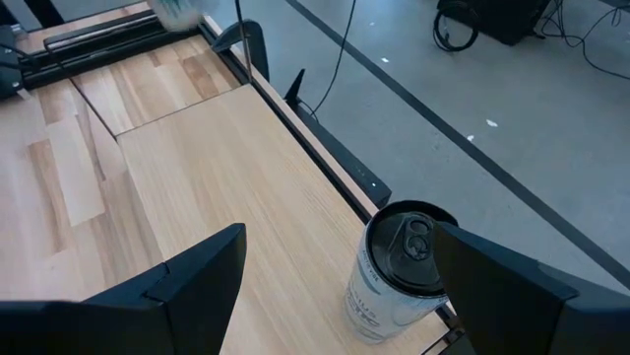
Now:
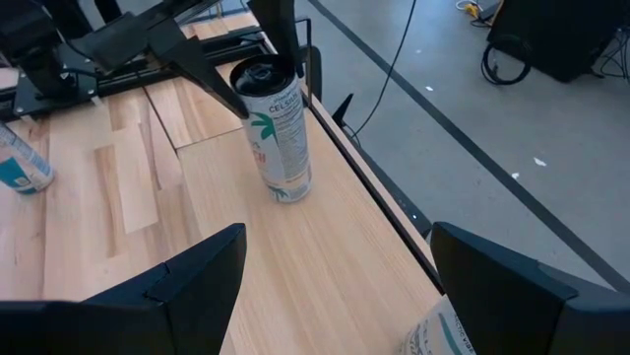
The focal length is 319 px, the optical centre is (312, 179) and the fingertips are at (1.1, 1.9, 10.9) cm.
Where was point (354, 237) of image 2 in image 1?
[300, 203]
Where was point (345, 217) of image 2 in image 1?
[290, 186]
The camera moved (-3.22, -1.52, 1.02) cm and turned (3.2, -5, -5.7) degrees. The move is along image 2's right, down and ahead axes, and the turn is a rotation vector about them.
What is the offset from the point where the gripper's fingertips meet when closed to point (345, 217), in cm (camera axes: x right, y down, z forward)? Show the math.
In image 1: (290, 186)
Lens distortion: small
Corrected for the turn = (290, 186) rotated by (-3.2, 5, 5.7) degrees = (316, 203)
Shift in x = 316 - 345 = -29 px
Pixels from centre = 316 - 312 = 4 px
Depth = (focal length * move right - pixels from centre * move ahead) / shift = (319 * (-3.22) - 4 * 1.02) / (-29) = (-1027.18 - 4.08) / (-29) = -1031.26 / (-29) = 35.6 cm
Right of the camera = (x - centre x) * depth / focal length = (345 - 312) * 35.6 / 319 = 3.7 cm
Down from the camera = (y - centre y) * depth / focal length = (217 - 179) * 35.6 / 319 = 4.2 cm
Offset = (right, down, depth) - fingertips = (3.7, 4.2, 35.6) - (1.1, 1.9, 10.9) = (2.6, 2.3, 24.7) cm
Is that point where the fingertips would close? no
